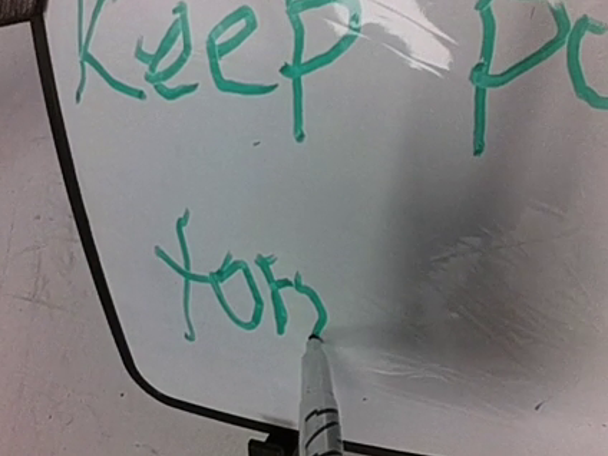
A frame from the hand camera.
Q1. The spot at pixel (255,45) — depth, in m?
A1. 0.111 meters

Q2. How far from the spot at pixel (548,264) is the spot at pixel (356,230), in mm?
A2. 50 millimeters

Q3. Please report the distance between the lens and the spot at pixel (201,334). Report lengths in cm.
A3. 16.6 centimeters

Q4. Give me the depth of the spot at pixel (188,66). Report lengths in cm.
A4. 11.9 centimeters

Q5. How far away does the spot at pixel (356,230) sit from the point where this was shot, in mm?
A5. 127 millimeters

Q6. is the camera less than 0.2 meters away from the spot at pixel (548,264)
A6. yes

